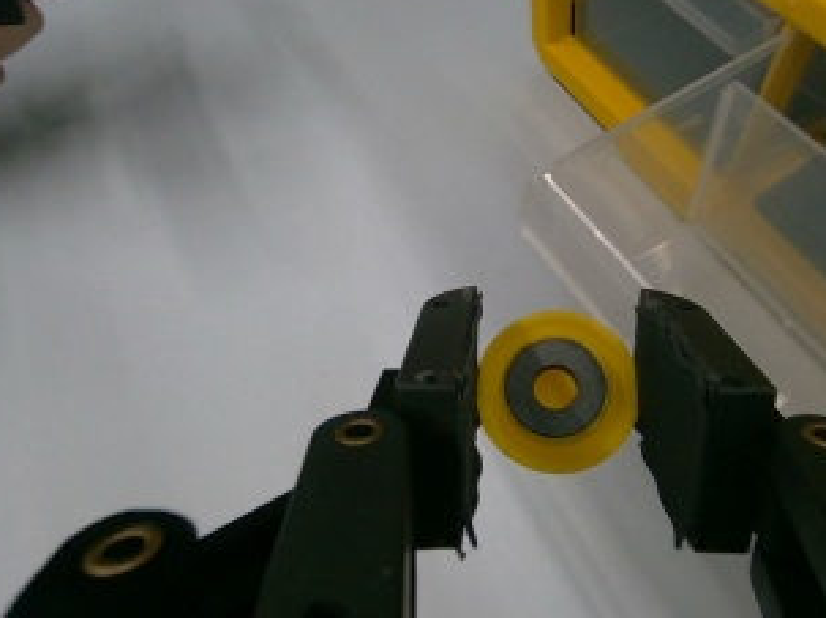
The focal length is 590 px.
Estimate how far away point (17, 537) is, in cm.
23.0
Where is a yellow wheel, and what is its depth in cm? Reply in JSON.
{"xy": [557, 390], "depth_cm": 8.8}
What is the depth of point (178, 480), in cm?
23.6
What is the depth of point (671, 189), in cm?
22.1
